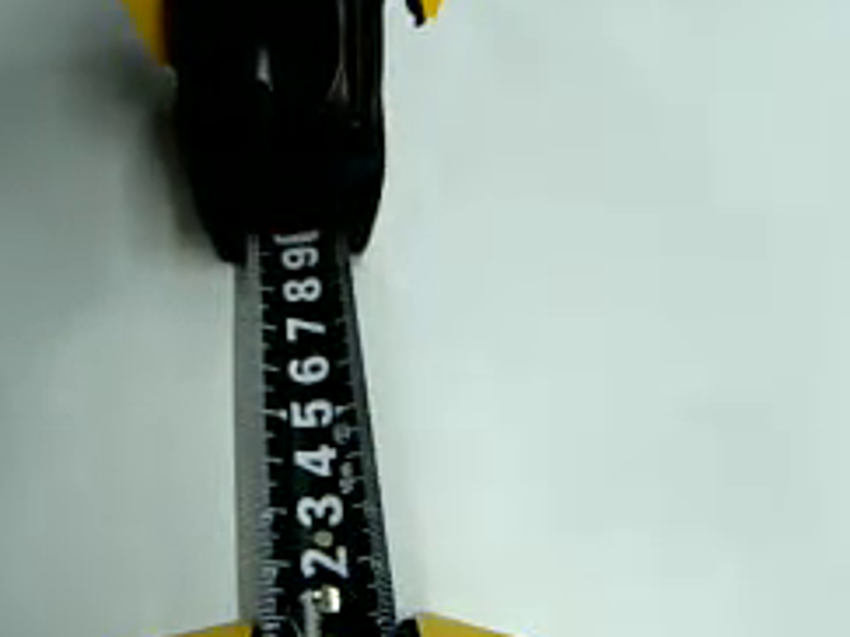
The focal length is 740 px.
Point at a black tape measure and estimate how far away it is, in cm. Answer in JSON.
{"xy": [320, 589], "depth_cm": 11.9}
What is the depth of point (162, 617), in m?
0.121
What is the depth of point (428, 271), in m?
0.166
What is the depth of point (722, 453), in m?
0.135
